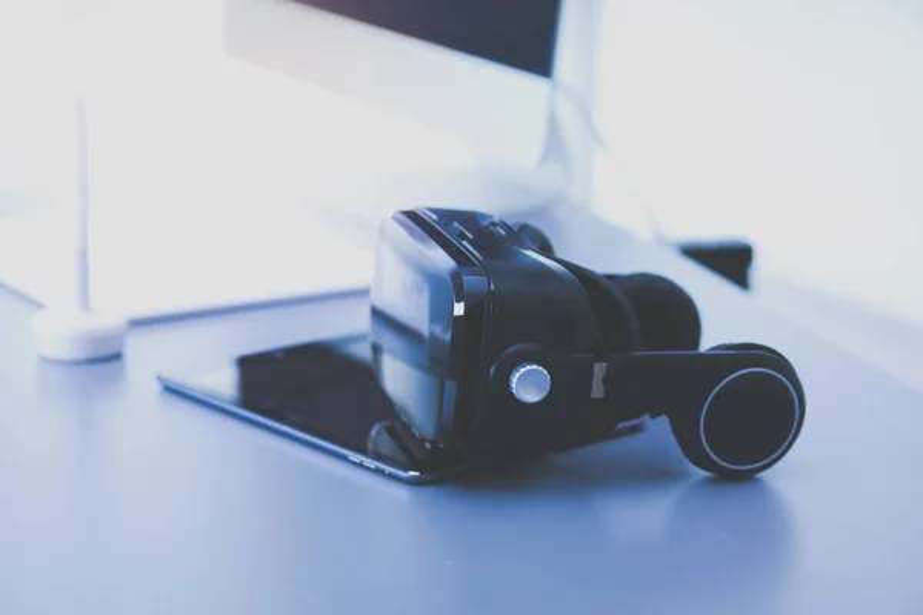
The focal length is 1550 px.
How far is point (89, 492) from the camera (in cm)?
92.3
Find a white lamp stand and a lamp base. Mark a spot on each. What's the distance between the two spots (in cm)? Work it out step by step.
White lamp stand: pixel (79, 315), depth ≈ 118.2 cm
Lamp base: pixel (77, 335), depth ≈ 115.2 cm
Gap in the image plane ≈ 1.6 cm
Depth gap = 118.2 - 115.2 = 3.0 cm
Straight-line distance = √(gap in the image plane² + depth gap²) = √(1.6² + 3.0²) = 3.4 cm
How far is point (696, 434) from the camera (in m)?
0.977
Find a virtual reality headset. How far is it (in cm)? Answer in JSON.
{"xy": [559, 351], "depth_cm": 95.6}
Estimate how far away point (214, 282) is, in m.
1.366
